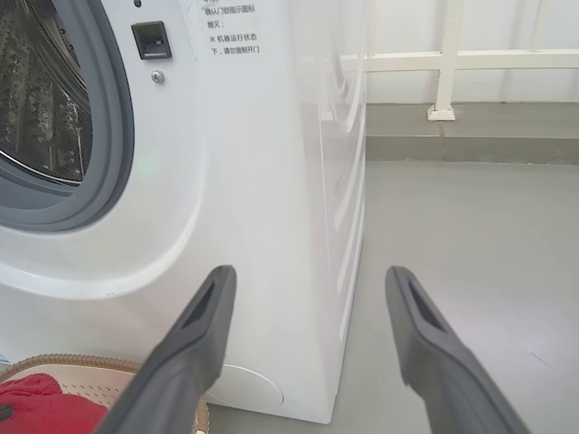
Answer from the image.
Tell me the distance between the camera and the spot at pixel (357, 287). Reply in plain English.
The spot at pixel (357, 287) lies at roughly 691 mm from the camera.
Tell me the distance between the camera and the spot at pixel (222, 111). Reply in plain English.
The spot at pixel (222, 111) lies at roughly 248 mm from the camera.
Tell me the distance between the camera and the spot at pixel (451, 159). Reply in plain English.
The spot at pixel (451, 159) lies at roughly 1052 mm from the camera.
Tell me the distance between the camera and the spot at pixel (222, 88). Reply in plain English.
The spot at pixel (222, 88) lies at roughly 239 mm from the camera.
